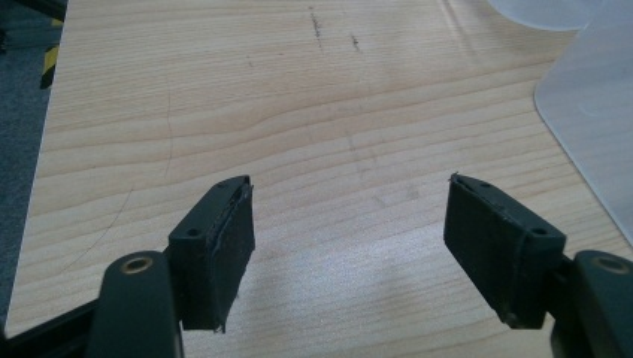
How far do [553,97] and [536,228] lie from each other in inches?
5.24

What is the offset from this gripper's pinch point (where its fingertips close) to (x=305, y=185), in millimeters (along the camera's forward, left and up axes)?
(37, 15, 4)

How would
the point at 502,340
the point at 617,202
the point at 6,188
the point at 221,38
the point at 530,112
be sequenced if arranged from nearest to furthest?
the point at 502,340 < the point at 617,202 < the point at 530,112 < the point at 221,38 < the point at 6,188

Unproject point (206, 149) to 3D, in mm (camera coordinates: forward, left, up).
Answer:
(158, 54, 14)

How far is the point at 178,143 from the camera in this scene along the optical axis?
16.0 centimetres

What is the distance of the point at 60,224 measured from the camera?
13.8cm

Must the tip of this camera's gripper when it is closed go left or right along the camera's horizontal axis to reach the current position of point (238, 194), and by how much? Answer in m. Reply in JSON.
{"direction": "left", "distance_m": 0.031}

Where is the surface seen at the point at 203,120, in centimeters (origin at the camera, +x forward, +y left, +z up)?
(16.7, 5.8, 3.1)

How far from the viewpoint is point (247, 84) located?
0.587 feet

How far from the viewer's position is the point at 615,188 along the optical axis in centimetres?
14.3

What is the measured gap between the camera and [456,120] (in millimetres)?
171

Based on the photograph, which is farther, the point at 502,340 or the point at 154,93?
the point at 154,93

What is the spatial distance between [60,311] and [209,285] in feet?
0.317

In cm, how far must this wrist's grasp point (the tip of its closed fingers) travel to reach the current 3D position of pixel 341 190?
3.7

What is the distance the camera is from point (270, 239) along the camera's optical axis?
5.45 inches

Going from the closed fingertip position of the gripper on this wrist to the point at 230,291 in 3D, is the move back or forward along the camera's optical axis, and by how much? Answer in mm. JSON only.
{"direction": "back", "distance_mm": 34}

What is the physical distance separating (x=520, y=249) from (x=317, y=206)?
8.8 cm

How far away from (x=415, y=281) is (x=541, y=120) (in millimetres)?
115

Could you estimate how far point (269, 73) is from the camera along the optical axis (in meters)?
0.183

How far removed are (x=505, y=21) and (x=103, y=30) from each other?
254 millimetres

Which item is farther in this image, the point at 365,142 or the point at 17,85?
the point at 17,85

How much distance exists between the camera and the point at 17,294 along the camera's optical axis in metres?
0.125

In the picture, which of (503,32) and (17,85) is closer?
(503,32)

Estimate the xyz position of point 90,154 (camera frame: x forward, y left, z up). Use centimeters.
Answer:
(15.5, 10.9, 1.2)

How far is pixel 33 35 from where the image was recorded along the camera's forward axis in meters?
0.991

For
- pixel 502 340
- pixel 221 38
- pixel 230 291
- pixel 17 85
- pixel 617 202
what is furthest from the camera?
pixel 17 85

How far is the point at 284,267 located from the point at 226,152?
2.49 inches
